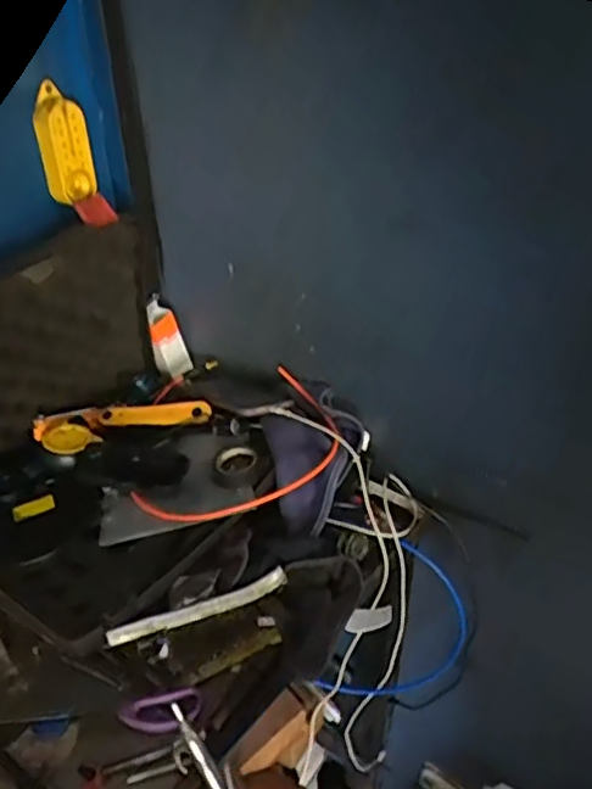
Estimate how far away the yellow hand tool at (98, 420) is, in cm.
79.2
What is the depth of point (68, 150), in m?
0.72
